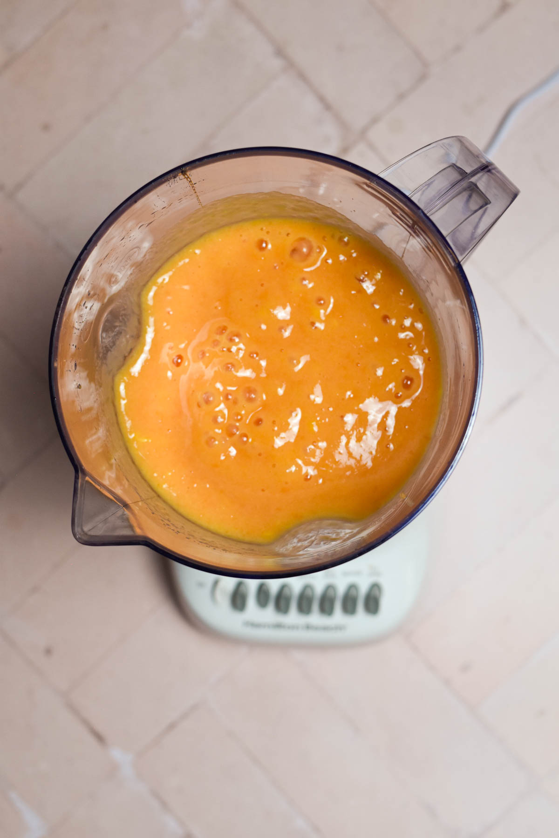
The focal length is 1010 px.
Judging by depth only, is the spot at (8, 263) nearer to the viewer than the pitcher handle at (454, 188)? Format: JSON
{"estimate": false}
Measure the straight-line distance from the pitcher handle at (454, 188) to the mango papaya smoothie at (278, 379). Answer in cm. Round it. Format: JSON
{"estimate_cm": 10}
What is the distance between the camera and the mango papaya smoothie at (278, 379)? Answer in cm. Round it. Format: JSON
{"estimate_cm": 39}
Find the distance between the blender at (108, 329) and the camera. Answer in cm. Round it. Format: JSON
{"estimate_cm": 39}
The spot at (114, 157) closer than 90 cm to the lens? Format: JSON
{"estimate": true}
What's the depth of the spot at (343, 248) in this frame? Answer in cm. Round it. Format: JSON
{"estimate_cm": 39}
